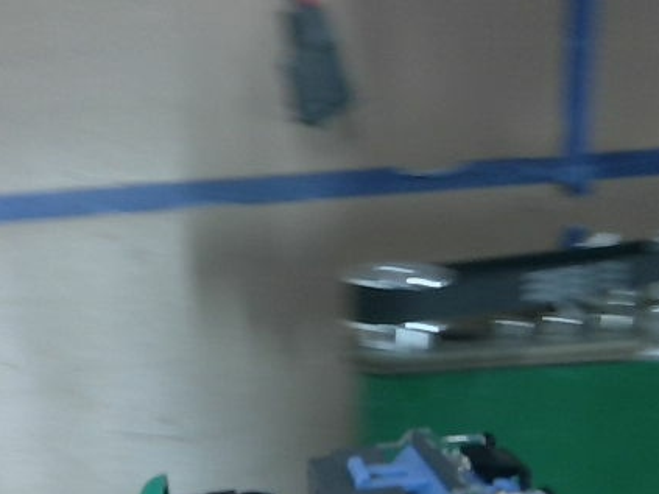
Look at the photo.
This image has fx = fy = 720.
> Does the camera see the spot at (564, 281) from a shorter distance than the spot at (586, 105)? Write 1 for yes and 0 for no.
1
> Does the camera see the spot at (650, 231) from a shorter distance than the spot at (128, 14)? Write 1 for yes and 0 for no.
0
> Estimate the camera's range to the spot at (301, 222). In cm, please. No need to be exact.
Approx. 26cm.
